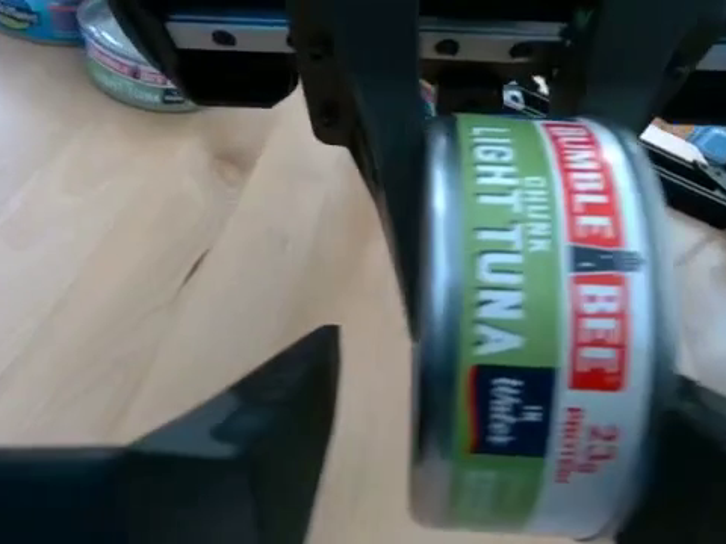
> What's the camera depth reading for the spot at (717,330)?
37 centimeters
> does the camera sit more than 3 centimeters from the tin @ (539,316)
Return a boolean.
True
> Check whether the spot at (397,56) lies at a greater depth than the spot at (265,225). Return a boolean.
False
